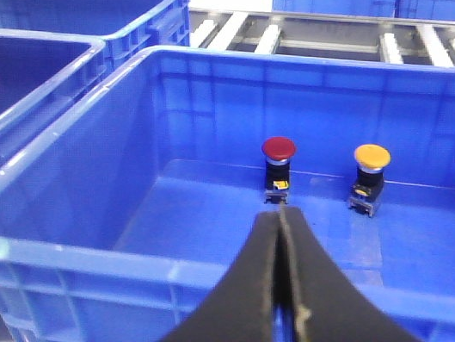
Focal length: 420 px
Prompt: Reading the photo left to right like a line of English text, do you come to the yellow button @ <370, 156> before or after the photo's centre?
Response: After.

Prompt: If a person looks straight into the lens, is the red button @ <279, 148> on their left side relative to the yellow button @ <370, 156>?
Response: No.

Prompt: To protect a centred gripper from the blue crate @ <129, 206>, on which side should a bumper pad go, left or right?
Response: Left.

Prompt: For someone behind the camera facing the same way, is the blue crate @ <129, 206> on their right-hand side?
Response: No.

